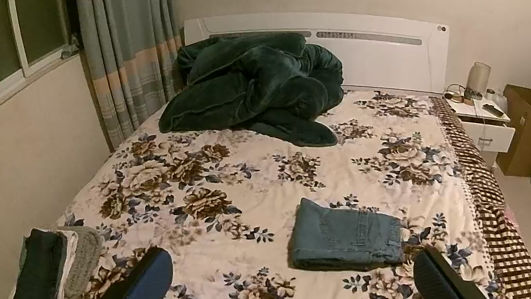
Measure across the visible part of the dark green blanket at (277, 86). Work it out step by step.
Physical span ≈ 96.4 cm
Edge pixels: (182, 77), (342, 93)
Span in pixels = √((342 − 182)² + (93 − 77)²) = 161 px
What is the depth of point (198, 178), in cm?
112.8
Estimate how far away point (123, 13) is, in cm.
130.8
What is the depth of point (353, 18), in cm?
173.7
